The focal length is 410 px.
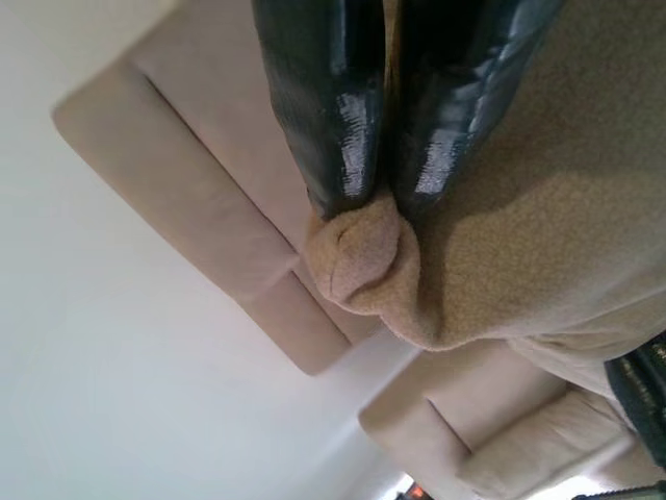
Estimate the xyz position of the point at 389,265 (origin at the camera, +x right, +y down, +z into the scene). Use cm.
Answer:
(1.1, 0.2, 8.7)

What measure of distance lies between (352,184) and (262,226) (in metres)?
0.927

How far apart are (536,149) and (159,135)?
93.2 centimetres

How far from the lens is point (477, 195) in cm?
9.2

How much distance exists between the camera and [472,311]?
96 millimetres

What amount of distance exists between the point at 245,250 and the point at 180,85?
37.9cm

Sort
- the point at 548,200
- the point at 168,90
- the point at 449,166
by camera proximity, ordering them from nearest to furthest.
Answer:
the point at 449,166
the point at 548,200
the point at 168,90

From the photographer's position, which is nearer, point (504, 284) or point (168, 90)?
point (504, 284)

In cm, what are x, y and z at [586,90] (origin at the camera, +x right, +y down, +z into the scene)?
(5.0, -3.3, 8.3)

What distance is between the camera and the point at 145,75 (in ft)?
2.858

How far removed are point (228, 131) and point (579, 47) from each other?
2.954 ft

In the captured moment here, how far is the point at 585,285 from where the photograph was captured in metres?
0.094

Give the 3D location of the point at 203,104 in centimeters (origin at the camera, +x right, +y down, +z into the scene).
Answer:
(-28.0, -32.5, 88.8)

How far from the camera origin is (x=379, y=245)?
3.08 inches

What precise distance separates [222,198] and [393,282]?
2.963ft

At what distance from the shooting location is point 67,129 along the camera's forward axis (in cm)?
87.5

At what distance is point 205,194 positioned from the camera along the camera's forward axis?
930 mm

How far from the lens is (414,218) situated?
8.9 cm

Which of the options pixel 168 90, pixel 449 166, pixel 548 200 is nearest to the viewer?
pixel 449 166

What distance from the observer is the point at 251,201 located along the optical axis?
37.78 inches

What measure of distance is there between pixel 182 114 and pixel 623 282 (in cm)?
93.8

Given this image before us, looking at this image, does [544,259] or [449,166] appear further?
[544,259]
